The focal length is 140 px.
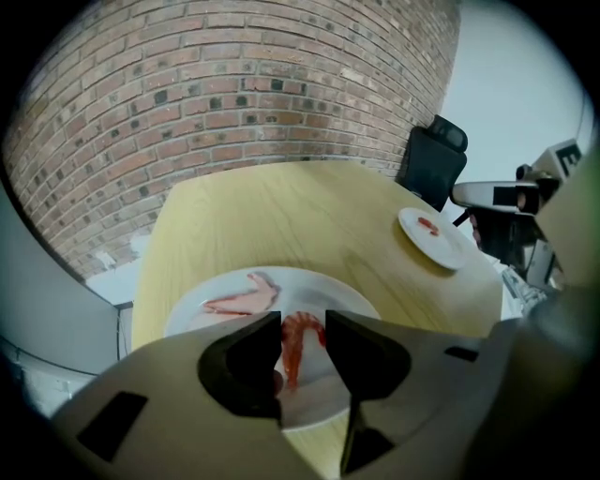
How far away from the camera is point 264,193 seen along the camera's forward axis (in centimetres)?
25.4

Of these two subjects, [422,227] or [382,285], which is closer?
[382,285]

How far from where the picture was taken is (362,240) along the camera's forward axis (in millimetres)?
189

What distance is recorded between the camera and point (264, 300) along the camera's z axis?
117 millimetres

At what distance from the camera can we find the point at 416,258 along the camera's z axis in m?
0.174

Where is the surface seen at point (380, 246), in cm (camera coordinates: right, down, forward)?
(11.0, 0.8, 18.5)

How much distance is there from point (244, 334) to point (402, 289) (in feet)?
0.545

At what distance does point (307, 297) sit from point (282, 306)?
0.024 meters

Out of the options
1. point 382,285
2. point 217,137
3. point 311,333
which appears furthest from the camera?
point 217,137

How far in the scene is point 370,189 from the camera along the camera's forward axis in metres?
0.315

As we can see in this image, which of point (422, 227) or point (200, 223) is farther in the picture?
point (422, 227)

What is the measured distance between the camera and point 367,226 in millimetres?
212

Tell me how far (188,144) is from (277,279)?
56.6cm

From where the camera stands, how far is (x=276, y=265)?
0.493 ft

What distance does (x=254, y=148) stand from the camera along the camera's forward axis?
0.475 metres

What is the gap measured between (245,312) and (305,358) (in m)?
0.061

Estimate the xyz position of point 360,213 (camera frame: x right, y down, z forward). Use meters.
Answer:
(0.102, -0.049, 0.236)
